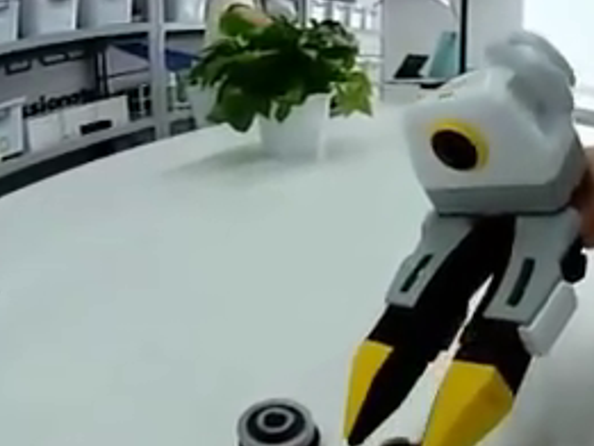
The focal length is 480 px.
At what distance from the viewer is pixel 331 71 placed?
89.8 centimetres

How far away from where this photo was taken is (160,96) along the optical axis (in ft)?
8.699

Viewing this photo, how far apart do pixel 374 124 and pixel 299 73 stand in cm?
56.3

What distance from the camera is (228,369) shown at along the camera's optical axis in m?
0.315

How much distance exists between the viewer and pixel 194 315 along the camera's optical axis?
1.283ft

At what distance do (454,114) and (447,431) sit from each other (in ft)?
0.426

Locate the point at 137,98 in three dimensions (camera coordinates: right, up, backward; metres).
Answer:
(-1.026, 0.820, -2.909)

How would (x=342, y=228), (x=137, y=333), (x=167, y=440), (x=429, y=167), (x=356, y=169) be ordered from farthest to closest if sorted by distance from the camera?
1. (x=356, y=169)
2. (x=342, y=228)
3. (x=137, y=333)
4. (x=167, y=440)
5. (x=429, y=167)

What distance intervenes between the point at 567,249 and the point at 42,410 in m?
0.333

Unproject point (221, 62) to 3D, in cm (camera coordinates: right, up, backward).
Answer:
(-15.0, 30.8, -88.1)

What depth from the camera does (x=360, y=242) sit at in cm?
51.3

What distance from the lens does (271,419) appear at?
0.783ft

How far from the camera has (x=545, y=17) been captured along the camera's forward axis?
4.541m

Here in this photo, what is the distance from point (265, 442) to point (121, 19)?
2.602 meters

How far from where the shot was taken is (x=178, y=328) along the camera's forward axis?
14.66 inches

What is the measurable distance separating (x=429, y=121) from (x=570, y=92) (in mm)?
65

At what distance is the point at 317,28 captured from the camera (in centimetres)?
92.9

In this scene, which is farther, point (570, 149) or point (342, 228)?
point (342, 228)

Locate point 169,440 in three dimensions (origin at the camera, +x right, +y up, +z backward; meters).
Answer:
(-0.079, -0.120, -0.253)

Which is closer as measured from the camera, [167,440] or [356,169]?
[167,440]

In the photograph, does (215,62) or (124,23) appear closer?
(215,62)

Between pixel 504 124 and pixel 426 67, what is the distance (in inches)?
87.24

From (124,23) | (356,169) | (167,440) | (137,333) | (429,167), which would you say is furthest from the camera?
(124,23)
